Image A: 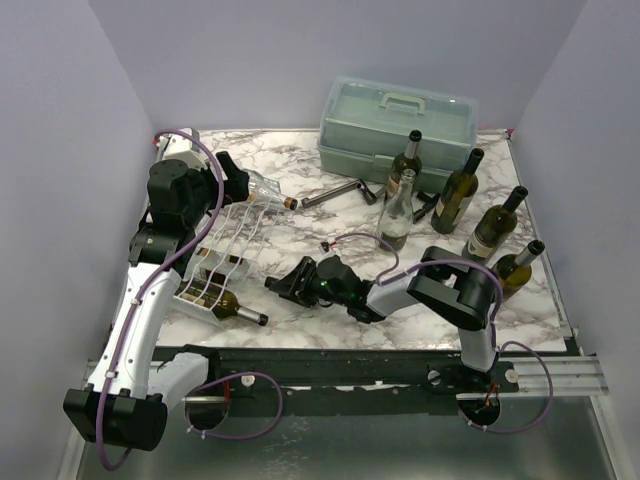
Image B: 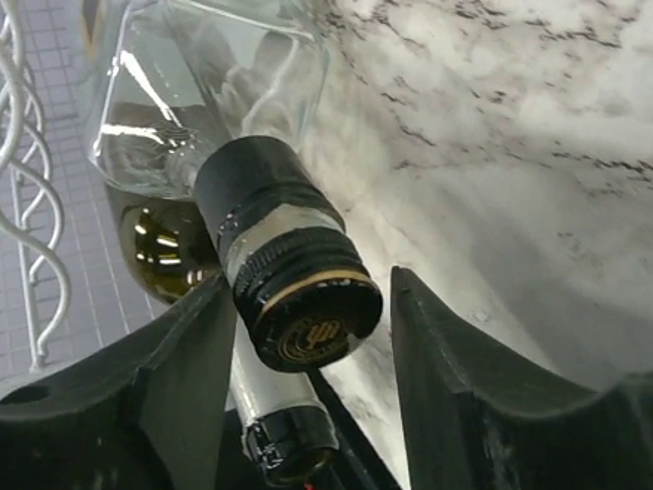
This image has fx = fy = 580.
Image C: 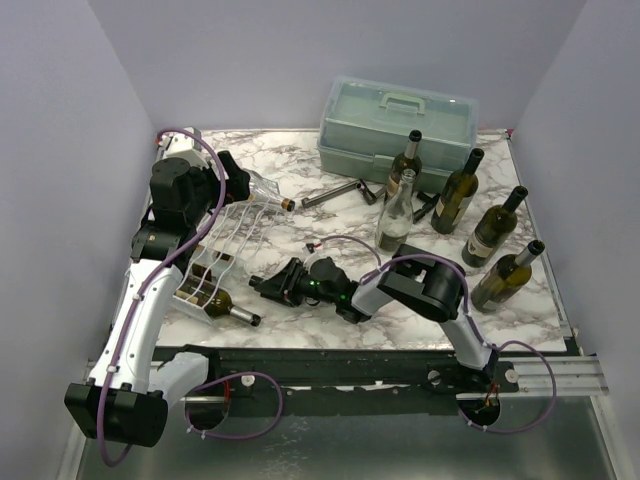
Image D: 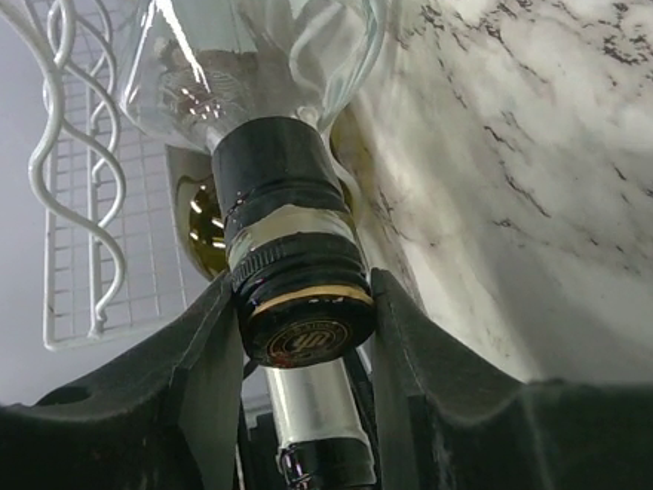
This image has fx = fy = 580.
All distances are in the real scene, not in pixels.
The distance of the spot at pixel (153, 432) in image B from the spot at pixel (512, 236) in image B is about 9.1 centimeters.
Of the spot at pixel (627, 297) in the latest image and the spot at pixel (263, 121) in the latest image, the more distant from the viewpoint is the spot at pixel (263, 121) in the latest image.
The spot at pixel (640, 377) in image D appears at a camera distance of 9.7 centimeters.
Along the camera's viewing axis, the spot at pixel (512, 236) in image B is 13.6 centimeters out.
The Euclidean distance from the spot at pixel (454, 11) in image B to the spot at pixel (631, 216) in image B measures 6.4 centimeters.
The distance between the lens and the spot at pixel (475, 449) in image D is 4.6 centimeters.
